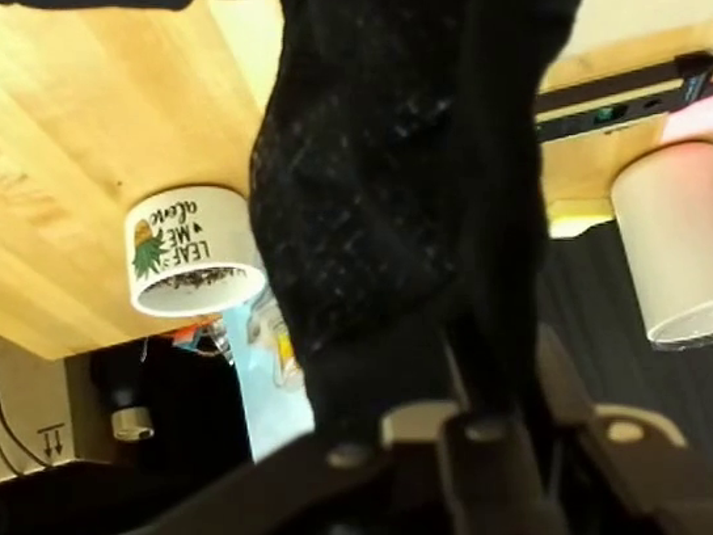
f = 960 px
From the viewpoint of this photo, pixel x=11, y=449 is 49.2 inches away.
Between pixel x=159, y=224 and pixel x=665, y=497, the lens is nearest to pixel x=665, y=497.
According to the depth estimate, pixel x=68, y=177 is 21.3 inches from the camera.
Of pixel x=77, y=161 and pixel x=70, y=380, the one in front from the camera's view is pixel x=77, y=161.
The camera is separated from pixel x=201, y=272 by 24.6 inches.
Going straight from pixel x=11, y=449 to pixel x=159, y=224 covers 31.4 inches.
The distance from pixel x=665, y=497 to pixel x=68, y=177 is 18.9 inches.
